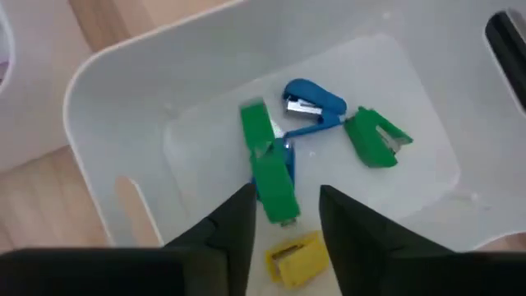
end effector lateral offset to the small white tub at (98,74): 7.2 centimeters left.
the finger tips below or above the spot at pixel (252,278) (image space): Above.
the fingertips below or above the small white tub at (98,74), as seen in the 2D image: Below.
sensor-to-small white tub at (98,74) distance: 9.9 centimeters.
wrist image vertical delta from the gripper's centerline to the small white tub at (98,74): 4.7 centimeters up.
